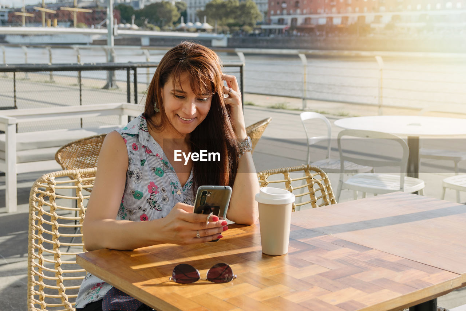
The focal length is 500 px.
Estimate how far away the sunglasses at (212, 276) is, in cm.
100.3
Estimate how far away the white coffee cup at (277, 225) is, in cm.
114.4
